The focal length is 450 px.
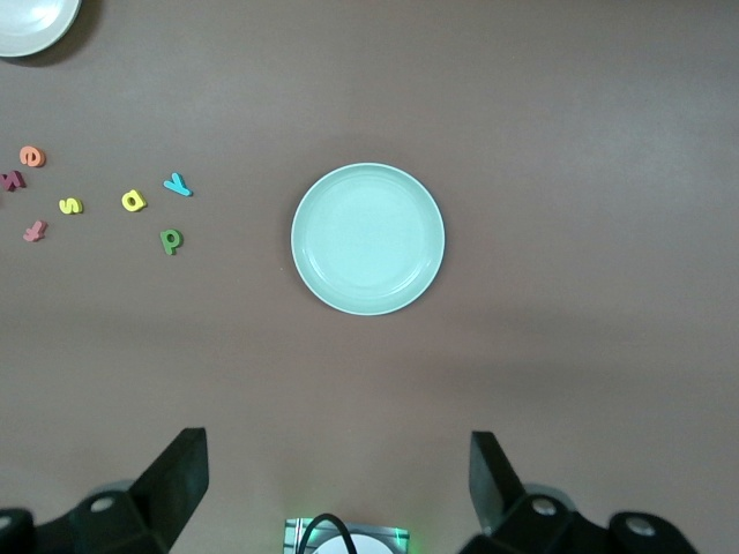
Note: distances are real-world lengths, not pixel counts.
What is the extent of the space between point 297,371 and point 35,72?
509mm

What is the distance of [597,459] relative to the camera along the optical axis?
66.8 centimetres

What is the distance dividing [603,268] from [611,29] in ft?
0.991

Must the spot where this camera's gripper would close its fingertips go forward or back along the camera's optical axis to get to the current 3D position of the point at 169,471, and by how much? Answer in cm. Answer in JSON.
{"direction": "back", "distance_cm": 4.2}

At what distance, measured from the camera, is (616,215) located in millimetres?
596

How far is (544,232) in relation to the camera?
0.601 m

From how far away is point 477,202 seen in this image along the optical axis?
593 millimetres

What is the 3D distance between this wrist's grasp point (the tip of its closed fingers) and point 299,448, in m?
0.547

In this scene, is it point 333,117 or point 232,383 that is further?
point 232,383

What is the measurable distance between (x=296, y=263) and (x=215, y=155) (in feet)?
0.577

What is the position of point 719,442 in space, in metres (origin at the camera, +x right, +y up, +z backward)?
(0.519, -0.245, -0.662)

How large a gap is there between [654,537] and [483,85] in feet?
1.843

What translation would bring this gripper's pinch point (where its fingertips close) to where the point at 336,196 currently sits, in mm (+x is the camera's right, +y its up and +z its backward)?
(-36, 167, -420)

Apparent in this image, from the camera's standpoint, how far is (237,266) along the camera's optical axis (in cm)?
61.1

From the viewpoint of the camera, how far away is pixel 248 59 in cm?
55.4

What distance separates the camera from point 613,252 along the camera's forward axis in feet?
1.989

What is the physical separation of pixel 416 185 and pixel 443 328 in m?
0.203

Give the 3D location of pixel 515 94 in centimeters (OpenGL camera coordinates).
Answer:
(18.2, 23.5, -56.4)

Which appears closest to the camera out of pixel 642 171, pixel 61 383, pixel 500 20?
pixel 500 20

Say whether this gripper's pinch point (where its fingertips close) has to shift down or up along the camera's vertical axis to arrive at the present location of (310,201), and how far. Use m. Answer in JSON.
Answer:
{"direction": "up", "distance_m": 0.159}

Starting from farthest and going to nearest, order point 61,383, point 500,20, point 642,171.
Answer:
point 61,383, point 642,171, point 500,20

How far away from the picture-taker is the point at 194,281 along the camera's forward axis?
2.016 ft

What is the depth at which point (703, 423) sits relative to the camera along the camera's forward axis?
2.154 feet

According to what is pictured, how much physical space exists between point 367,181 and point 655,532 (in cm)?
52.1

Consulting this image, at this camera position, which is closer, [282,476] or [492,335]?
[492,335]

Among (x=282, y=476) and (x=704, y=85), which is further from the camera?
(x=282, y=476)

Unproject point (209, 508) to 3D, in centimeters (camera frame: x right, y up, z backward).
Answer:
(-25.2, -35.6, -68.7)
